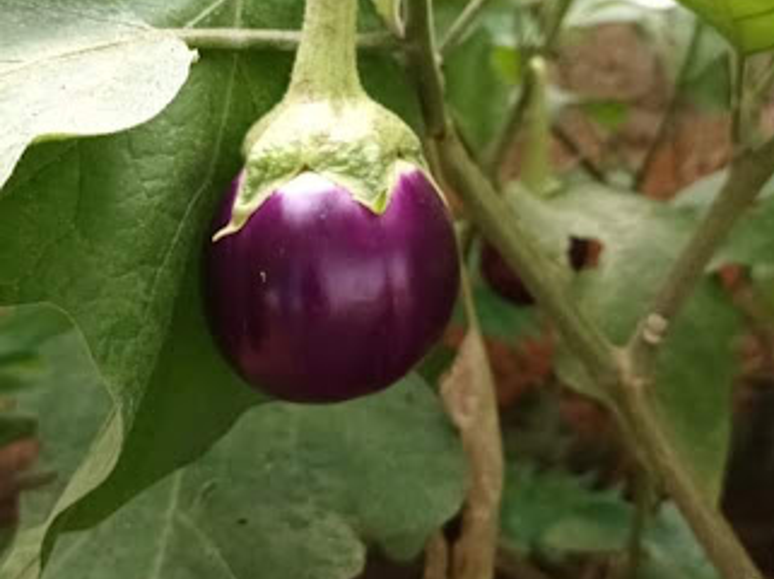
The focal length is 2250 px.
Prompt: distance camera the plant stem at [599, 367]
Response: Roughly 58.4 centimetres from the viewpoint.

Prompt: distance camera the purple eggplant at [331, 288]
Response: Roughly 45.4 centimetres from the viewpoint.

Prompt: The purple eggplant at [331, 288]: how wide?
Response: 5.2 centimetres or so.

